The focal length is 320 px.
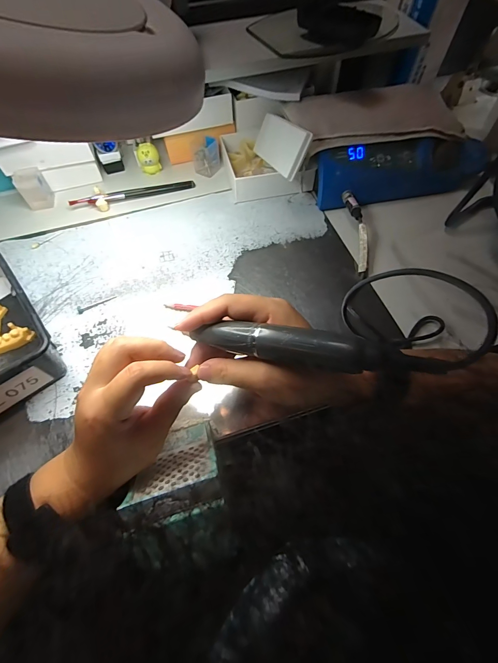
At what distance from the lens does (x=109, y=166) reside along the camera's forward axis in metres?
0.534

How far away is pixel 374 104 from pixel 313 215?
0.603ft

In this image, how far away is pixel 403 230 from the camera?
0.462 m

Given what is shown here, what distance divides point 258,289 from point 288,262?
2.37 inches

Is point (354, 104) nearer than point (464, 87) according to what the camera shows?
Yes

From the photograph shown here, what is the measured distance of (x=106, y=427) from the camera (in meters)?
0.228

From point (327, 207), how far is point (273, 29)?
27.7 cm

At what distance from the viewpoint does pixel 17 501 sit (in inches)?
9.80

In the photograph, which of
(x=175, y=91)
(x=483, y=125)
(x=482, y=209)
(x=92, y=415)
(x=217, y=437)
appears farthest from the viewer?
(x=483, y=125)

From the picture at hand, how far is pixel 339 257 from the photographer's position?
43.7 centimetres

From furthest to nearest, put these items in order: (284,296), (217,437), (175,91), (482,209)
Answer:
(482,209) > (284,296) > (217,437) > (175,91)

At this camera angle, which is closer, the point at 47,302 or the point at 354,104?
the point at 47,302

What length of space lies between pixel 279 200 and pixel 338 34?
0.739 feet

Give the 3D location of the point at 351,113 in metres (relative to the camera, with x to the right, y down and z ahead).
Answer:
(0.150, -0.321, 0.465)

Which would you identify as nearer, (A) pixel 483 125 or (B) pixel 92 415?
(B) pixel 92 415

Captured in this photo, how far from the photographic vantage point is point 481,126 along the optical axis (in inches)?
22.24

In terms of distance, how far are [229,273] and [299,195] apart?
19.1cm

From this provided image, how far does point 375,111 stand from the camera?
463 mm

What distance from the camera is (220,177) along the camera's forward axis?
20.73 inches

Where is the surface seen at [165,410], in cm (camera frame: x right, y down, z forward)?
(-7.0, 6.7, 26.8)

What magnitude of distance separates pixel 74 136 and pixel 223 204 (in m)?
0.360

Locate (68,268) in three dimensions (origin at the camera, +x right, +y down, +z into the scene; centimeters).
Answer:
(-24.9, -8.7, 43.6)

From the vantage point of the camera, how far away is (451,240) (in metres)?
0.448
